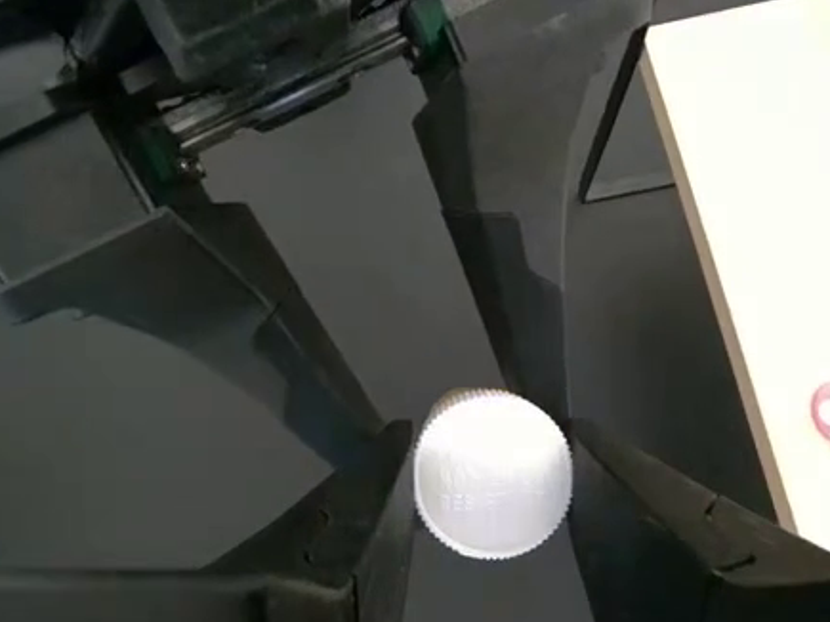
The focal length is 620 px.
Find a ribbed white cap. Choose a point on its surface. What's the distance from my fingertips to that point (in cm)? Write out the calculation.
Where the fingertips would meet: pixel (484, 442), depth ≈ 10.9 cm
Ribbed white cap: pixel (493, 474), depth ≈ 10.0 cm
Forward = object depth - fingertip depth = 10.0 - 10.9 = -0.9 cm
Right of the fingertips ≈ 0.1 cm
Down from the fingertips ≈ 0.4 cm
Total distance = √(forward² + right² + down²) = √((-0.9)² + 0.1² + 0.4²) = 1.0 cm
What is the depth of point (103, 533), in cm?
36.1
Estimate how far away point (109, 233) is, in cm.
8.2
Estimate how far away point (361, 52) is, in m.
0.091
